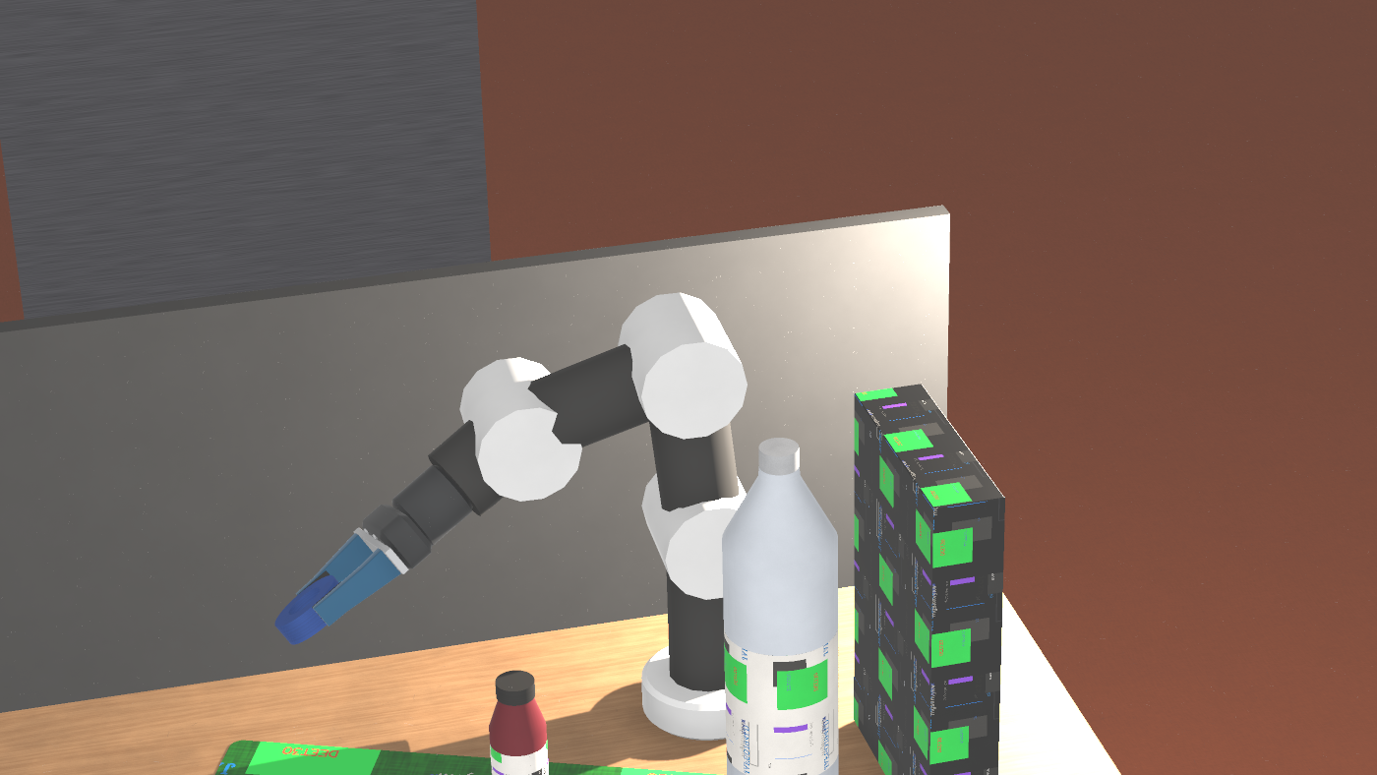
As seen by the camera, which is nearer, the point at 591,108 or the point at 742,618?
the point at 742,618

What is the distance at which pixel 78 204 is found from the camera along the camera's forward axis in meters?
4.751

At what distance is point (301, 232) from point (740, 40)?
1.603 m

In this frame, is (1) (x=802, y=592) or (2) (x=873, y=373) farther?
(2) (x=873, y=373)

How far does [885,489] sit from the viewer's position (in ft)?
7.901

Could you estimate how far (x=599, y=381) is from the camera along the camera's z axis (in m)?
2.468

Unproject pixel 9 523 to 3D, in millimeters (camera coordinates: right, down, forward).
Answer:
(-585, 117, 2729)

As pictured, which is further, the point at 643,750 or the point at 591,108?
the point at 591,108

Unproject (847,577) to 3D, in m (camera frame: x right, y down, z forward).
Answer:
(0.149, 0.178, 2.962)

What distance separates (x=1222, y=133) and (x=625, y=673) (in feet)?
10.950

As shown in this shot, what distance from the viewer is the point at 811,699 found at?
7.944ft

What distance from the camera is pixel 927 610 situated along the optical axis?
7.689 feet

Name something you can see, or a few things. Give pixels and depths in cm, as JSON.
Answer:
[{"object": "bottle", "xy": [517, 728], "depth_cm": 241.1}]

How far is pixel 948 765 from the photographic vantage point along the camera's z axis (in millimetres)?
2401

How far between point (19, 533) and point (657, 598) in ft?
1.917

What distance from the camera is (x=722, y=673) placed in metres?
2.571

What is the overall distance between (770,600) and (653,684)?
24.7 cm

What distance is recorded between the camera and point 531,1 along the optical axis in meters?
6.456
